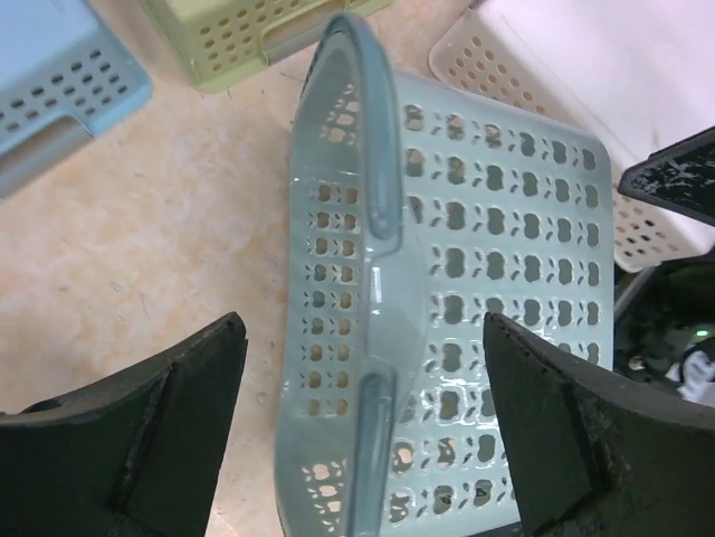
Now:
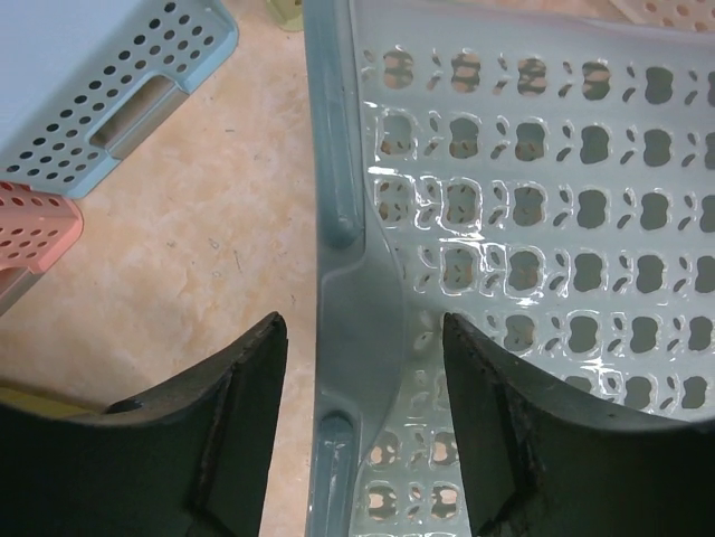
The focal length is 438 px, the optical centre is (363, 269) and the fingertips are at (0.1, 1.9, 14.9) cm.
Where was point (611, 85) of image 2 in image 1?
[535, 148]
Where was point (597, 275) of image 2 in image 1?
[537, 271]
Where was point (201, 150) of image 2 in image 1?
[106, 192]
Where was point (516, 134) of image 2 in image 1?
[487, 172]
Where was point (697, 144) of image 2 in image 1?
[581, 191]
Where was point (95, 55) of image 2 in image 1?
[7, 87]
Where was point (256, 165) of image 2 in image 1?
[167, 208]
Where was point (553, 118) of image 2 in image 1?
[506, 164]
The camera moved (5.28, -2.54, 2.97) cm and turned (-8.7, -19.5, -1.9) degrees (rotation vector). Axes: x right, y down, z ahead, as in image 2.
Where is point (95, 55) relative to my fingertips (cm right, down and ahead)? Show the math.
Same point in image 1: (7, 87)
Lens distortion: small
Corrected for the turn = (7, 87) rotated by (8.7, 19.5, 1.9) degrees = (198, 37)
Disparity in x = 198 - 95 = 103 px
Pixels from centre = 198 - 363 = -165 px
Depth = (focal length * move right - pixels from centre * move ahead) / disparity = (438 * 5.28 - (-165) * 2.97) / 103 = (2312.64 - (-490.05)) / 103 = 2802.69 / 103 = 27.2 cm
Right of the camera: about -16.9 cm
Down from the camera: about -13.5 cm
Offset = (right, down, depth) - fingertips = (-16.9, -13.5, 27.2) - (0.1, 1.9, 14.9) = (-17.0, -15.4, 12.3) cm
Between the fingers? no
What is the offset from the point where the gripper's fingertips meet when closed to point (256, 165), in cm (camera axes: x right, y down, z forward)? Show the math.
Same point in image 1: (167, 208)
Lens distortion: small
Corrected for the turn = (167, 208) rotated by (8.7, 19.5, 1.9) degrees = (327, 142)
Disparity in x = 327 - 256 = 71 px
Pixels from centre = 327 - 363 = -36 px
Depth = (focal length * move right - pixels from centre * move ahead) / disparity = (438 * 5.28 - (-36) * 2.97) / 71 = (2312.64 - (-106.92)) / 71 = 2419.56 / 71 = 34.1 cm
Right of the camera = (x - centre x) * depth / focal length = (256 - 363) * 34.1 / 438 = -8.3 cm
Down from the camera = (y - centre y) * depth / focal length = (165 - 269) * 34.1 / 438 = -8.1 cm
Offset = (right, down, depth) - fingertips = (-8.3, -8.1, 34.1) - (0.1, 1.9, 14.9) = (-8.4, -10.0, 19.2) cm
Between the fingers? no
